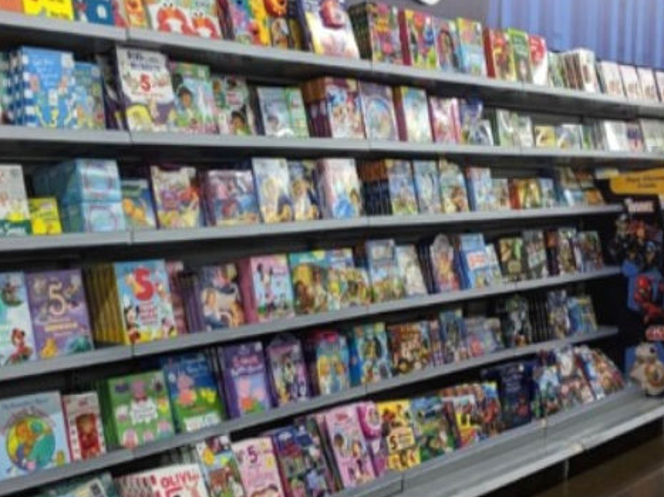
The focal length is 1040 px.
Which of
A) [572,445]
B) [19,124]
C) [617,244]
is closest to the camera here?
[19,124]

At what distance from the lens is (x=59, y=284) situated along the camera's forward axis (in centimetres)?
324

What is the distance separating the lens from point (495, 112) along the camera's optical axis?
5432 millimetres

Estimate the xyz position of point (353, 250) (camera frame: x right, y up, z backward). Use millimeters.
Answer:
(90, -9, -4467)

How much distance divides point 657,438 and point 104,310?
4166 mm

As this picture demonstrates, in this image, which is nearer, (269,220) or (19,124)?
(19,124)

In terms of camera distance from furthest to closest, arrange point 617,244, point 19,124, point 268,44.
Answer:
point 617,244
point 268,44
point 19,124

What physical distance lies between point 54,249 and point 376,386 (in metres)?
1.62

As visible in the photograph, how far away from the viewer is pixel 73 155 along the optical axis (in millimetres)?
3453

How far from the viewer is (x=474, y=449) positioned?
488 centimetres

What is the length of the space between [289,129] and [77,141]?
1103mm

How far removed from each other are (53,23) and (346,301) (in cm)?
180

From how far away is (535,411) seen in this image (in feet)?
17.8

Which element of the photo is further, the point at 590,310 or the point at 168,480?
the point at 590,310

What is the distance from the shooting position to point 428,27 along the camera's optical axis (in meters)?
4.76

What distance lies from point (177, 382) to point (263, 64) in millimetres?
1274

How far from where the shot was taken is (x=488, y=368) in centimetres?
541

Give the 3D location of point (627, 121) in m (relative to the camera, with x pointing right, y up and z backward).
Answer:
(1.90, 0.82, -6.77)

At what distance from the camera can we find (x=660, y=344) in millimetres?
6203

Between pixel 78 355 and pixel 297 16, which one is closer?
pixel 78 355

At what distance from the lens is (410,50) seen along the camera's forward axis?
461 cm

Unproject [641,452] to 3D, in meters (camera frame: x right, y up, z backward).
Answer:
(1.79, -1.18, -6.07)

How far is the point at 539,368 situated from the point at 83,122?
3131 millimetres
